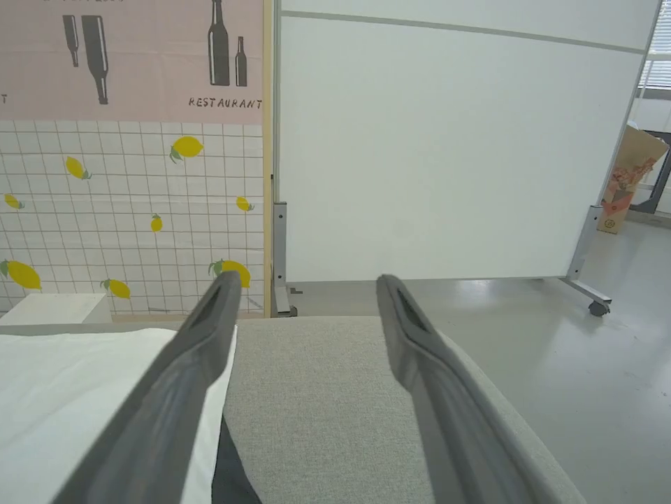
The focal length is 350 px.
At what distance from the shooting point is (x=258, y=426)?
333 millimetres

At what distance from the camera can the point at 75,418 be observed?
0.305 m

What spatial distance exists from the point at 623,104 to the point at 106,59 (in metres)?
1.551

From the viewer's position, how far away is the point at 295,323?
20.85 inches

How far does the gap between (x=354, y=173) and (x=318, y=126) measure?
0.604 feet

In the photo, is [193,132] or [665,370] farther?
[665,370]

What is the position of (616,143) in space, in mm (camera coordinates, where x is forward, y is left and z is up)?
(1254, -959, 369)

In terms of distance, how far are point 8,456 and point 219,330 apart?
0.354 m

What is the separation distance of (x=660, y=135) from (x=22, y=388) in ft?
10.709

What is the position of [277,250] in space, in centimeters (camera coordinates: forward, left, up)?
(112.8, 19.0, 0.2)

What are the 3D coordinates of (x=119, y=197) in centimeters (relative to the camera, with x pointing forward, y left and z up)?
(84.1, 56.3, 14.2)

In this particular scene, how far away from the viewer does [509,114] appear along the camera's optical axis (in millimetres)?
1141

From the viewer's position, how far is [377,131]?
1.073 m

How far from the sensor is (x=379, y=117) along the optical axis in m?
1.059

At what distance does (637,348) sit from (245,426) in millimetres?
1312

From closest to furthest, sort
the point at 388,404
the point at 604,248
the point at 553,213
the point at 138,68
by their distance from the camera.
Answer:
the point at 388,404
the point at 138,68
the point at 553,213
the point at 604,248

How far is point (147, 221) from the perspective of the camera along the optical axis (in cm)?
87.9

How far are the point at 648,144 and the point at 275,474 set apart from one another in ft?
8.542

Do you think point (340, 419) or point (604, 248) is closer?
point (340, 419)

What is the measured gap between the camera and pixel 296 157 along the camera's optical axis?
1052 millimetres

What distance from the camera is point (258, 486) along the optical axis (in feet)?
0.917

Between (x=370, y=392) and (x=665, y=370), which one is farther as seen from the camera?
(x=665, y=370)

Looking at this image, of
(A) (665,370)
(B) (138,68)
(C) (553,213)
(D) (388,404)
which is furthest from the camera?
(C) (553,213)
